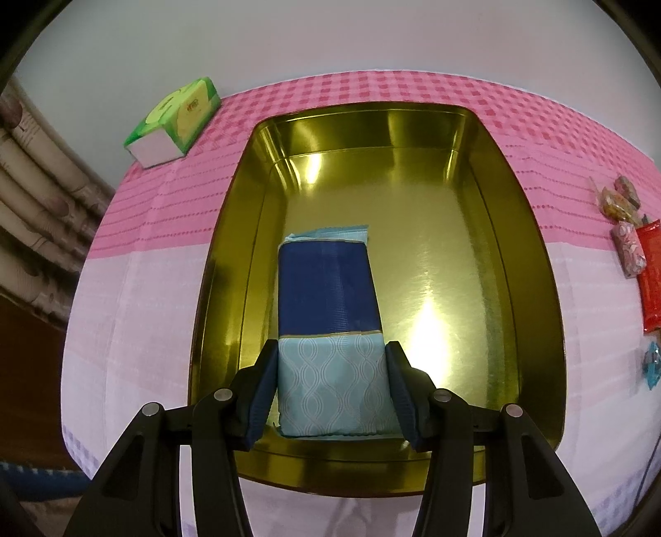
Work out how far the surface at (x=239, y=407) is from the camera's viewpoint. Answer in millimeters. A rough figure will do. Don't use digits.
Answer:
seventy-one millimetres
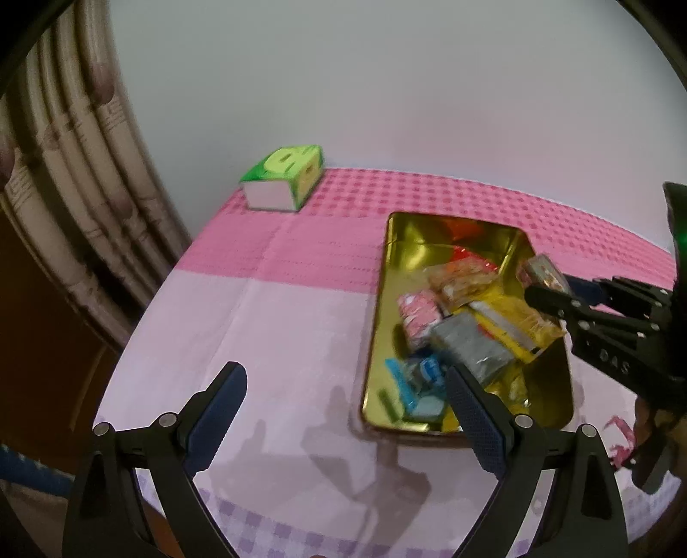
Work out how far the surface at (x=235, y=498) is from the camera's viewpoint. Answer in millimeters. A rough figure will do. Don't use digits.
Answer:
one hundred fifty-two millimetres
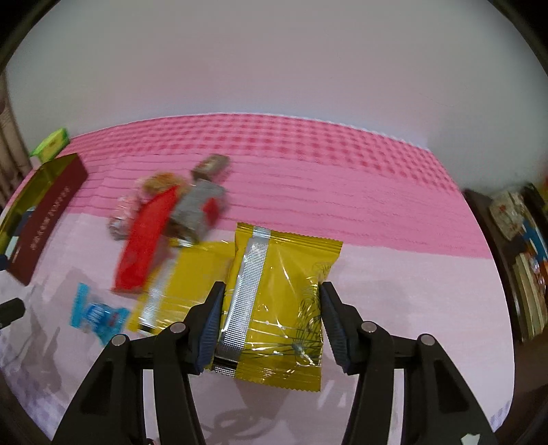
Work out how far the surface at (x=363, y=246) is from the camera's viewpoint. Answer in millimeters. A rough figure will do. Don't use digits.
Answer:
one hundred ninety-nine millimetres
